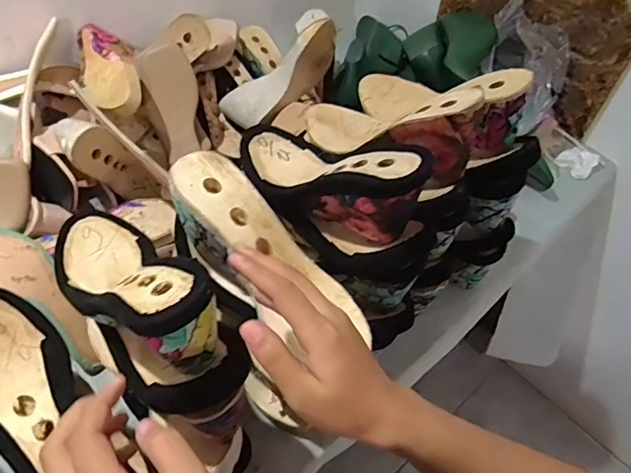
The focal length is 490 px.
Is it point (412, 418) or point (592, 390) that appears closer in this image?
point (412, 418)

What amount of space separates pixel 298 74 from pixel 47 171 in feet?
1.29

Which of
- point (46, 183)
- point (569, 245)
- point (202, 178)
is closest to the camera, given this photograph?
point (202, 178)

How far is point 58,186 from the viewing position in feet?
2.21

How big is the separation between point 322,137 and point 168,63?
330 millimetres

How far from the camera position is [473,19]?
0.85 m

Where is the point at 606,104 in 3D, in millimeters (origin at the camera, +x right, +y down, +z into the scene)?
(503, -229, 852)

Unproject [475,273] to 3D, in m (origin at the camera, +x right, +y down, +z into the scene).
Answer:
(0.219, 0.051, 0.674)

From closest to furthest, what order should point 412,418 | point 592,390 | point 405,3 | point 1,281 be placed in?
1. point 412,418
2. point 1,281
3. point 405,3
4. point 592,390

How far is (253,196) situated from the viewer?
44.2 centimetres

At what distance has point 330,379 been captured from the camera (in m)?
0.29

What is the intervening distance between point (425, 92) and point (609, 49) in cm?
40.1

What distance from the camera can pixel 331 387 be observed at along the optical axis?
11.59 inches

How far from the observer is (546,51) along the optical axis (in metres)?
0.80

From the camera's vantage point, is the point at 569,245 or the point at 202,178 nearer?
the point at 202,178

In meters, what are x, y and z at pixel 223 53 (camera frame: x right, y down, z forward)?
(-0.165, -0.329, 0.886)

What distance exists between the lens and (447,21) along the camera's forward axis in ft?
2.93

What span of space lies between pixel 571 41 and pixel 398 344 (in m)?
0.61

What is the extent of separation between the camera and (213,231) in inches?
16.37

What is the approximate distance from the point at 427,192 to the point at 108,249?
0.33 metres

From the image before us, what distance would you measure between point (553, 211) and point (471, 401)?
67.8 cm

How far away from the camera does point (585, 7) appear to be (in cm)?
79.9

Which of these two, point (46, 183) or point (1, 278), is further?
point (46, 183)
